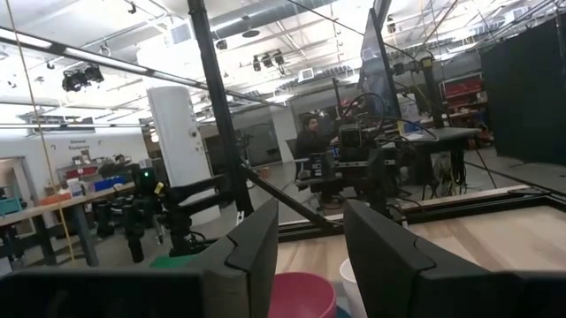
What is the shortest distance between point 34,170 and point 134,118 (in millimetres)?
1653

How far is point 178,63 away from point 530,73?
435.9cm

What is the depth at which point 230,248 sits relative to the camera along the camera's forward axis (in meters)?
0.067

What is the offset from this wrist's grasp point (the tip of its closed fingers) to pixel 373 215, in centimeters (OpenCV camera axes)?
(1.8, -0.2, -1.9)

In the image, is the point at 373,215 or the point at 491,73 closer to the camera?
the point at 373,215

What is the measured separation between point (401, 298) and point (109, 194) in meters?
3.932

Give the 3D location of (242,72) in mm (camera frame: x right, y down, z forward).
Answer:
(-730, -1560, 5073)

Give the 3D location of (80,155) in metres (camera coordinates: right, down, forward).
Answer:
(-3.404, -0.105, 4.759)

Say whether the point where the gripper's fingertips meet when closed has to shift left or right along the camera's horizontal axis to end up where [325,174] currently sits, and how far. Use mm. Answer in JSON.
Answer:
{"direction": "right", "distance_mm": 76}

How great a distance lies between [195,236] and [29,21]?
11.264 ft

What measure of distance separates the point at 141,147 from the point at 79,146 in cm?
96.7

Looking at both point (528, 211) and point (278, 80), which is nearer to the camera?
point (528, 211)

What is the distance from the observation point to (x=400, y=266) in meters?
0.065

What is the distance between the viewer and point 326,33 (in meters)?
4.740

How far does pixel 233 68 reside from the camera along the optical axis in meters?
4.990

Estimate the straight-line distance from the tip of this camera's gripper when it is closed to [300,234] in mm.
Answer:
709

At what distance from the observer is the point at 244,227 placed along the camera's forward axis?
3.15 inches

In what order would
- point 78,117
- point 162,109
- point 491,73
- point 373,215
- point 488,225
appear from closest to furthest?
point 373,215 < point 488,225 < point 162,109 < point 491,73 < point 78,117

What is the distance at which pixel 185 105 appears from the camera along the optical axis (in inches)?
142.23

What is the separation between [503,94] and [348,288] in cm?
467.7

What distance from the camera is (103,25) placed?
130.65 inches

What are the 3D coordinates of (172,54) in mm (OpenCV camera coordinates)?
(-1456, -1401, 3750)

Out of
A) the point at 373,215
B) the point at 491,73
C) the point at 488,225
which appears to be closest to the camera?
the point at 373,215

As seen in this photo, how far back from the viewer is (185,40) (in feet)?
11.783

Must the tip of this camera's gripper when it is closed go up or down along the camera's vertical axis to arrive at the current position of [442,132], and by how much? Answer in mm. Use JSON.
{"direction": "up", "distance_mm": 146}

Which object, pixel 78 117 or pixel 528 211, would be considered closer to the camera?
pixel 528 211

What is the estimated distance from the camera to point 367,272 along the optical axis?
0.083 metres
